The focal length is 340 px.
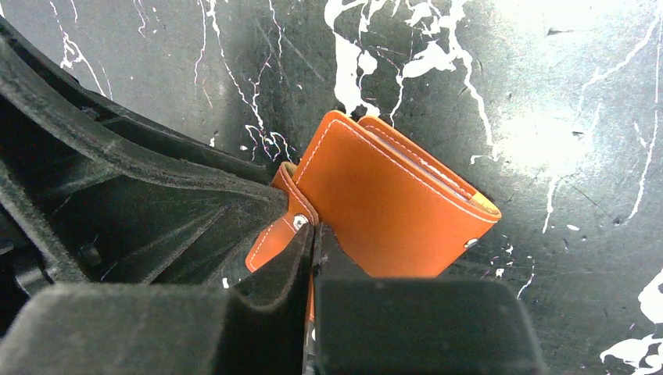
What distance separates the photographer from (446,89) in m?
0.13

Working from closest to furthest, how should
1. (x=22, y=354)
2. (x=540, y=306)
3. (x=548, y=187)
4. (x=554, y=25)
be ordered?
(x=22, y=354) → (x=554, y=25) → (x=548, y=187) → (x=540, y=306)

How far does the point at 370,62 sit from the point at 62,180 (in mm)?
107

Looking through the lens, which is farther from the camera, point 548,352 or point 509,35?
point 548,352

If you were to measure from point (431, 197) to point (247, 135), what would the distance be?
0.300 ft

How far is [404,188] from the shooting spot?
0.14m

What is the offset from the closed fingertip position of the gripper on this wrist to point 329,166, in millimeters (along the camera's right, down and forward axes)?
(7, -28, -7)

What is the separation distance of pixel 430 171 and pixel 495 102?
0.04 metres

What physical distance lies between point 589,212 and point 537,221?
0.061ft

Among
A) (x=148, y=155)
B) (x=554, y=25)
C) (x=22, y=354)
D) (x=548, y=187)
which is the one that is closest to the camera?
(x=22, y=354)

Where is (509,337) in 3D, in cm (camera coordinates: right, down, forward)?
(1.6, 1.3, 3.0)

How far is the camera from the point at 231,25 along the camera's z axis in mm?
144

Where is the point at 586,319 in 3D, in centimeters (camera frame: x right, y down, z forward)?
(11.7, 5.9, 15.5)

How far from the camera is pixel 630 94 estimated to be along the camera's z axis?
0.11 metres

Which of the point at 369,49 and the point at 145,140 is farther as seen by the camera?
the point at 369,49

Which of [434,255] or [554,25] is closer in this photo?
[554,25]

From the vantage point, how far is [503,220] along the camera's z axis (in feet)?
0.48

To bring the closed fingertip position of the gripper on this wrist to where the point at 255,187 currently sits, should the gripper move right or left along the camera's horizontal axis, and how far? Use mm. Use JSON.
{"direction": "left", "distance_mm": 21}

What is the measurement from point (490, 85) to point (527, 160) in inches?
1.32

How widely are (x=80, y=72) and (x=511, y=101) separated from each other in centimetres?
21.0

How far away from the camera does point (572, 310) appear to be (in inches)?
6.10

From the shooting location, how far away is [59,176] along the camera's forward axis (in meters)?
0.08

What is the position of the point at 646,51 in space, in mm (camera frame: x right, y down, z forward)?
(101, -45, 108)

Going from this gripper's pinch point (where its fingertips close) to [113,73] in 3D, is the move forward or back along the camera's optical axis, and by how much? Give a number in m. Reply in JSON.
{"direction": "forward", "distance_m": 0.023}

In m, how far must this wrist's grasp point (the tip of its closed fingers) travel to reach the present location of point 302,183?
0.02

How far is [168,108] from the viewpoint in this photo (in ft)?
0.56

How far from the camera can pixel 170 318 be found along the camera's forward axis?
0.03m
